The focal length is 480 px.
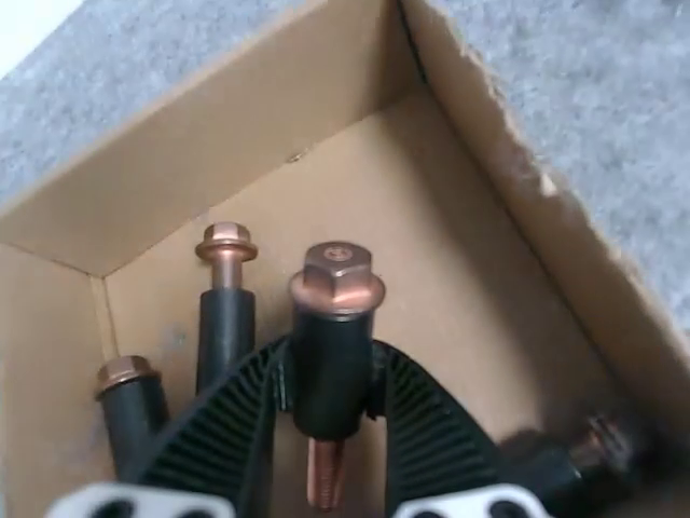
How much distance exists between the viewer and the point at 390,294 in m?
0.18

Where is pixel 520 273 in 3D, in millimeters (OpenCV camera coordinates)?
(56, 5, 169)

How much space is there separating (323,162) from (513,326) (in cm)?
10.3

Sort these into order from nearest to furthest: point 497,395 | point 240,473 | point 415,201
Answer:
point 240,473 < point 497,395 < point 415,201

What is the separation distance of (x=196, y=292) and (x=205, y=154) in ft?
0.19

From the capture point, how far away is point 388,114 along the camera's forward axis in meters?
0.20

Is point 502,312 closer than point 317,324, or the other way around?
point 317,324

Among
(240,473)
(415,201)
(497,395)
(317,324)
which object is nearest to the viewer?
(240,473)

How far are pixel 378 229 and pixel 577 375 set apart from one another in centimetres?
8.7

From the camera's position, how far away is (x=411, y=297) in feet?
0.60

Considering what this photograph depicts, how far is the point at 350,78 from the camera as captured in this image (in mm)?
187

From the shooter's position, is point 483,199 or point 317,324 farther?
point 483,199

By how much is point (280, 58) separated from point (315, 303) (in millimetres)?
100

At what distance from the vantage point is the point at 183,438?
0.285 ft

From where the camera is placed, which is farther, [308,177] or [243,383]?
[308,177]

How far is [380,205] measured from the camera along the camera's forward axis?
7.69 inches

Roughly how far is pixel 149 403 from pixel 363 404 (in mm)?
104

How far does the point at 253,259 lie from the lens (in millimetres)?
206

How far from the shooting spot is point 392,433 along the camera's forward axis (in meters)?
0.09

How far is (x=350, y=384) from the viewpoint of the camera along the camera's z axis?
0.11 meters

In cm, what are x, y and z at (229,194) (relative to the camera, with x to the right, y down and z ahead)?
(-5.8, -2.9, 21.8)

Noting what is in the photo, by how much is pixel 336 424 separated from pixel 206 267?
0.386 feet

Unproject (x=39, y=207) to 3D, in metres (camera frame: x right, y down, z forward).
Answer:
(-0.118, -0.019, 0.181)
